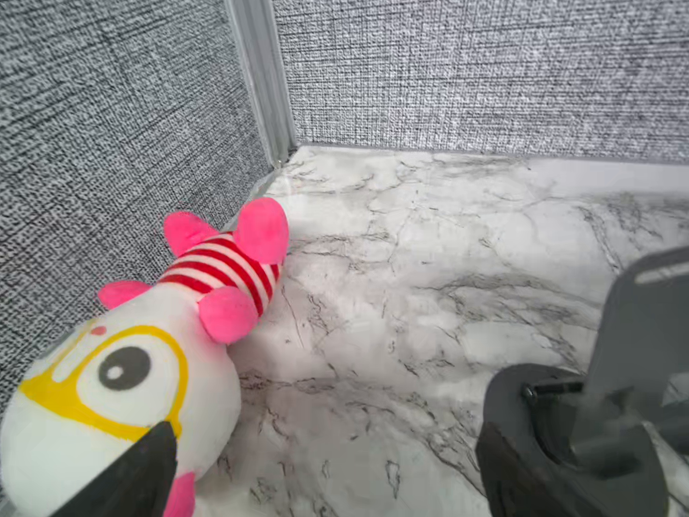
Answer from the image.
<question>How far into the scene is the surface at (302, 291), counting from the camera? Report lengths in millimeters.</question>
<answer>266 millimeters.</answer>
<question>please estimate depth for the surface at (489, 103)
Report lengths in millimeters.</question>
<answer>395 millimeters.</answer>
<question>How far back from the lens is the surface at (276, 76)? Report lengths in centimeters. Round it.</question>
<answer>44 centimeters.</answer>
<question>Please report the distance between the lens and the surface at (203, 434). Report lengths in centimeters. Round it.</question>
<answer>14 centimeters.</answer>
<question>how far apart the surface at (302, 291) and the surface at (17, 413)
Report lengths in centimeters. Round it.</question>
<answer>18 centimeters.</answer>
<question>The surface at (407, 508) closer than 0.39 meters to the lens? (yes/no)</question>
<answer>Yes.</answer>
